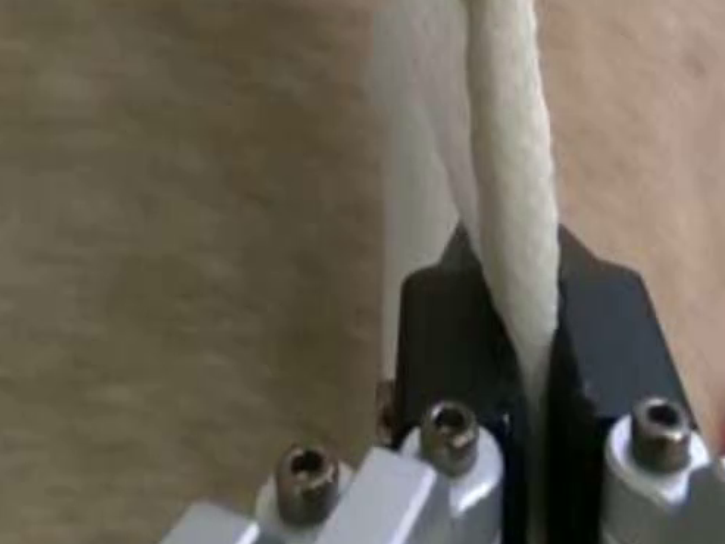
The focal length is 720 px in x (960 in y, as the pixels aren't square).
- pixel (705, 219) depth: 34.7 centimeters
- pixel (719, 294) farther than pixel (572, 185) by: 10.8 centimeters
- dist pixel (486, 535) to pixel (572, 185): 17.9 centimeters
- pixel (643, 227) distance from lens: 28.9 centimeters
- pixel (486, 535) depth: 8.8 centimeters
